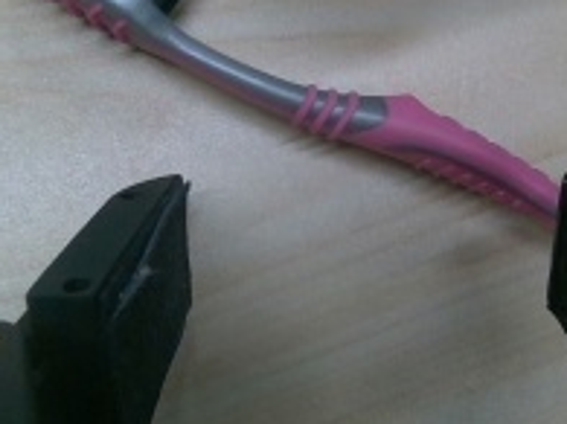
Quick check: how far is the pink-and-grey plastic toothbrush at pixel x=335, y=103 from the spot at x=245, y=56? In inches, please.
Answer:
0.8 in
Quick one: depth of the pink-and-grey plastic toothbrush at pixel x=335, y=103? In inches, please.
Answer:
4.4 in
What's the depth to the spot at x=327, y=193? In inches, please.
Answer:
4.6 in
